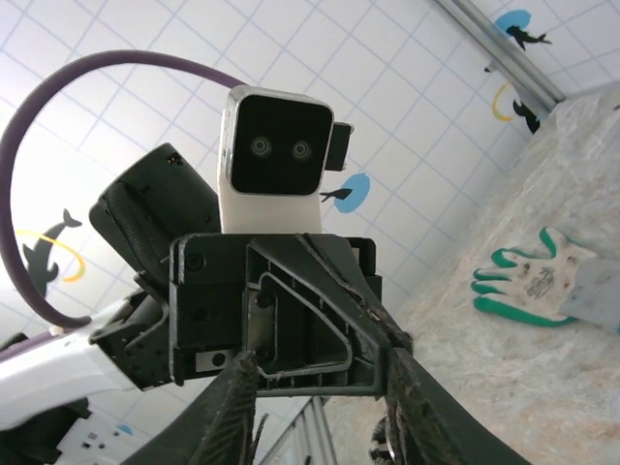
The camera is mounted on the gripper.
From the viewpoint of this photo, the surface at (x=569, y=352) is three hundred seventy millimetres away.
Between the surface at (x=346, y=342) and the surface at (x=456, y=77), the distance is seven hundred twenty-nine millimetres.
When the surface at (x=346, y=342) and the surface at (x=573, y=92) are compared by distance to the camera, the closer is the surface at (x=346, y=342).
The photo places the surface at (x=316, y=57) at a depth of six hundred seventy-one millimetres.
